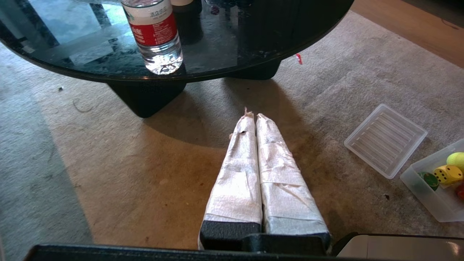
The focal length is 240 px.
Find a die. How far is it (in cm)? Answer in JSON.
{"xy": [448, 173], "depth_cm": 72.1}
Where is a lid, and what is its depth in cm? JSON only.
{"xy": [387, 137], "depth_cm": 84.5}
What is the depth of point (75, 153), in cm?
81.3
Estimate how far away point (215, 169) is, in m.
0.781
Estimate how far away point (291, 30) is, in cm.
46.8
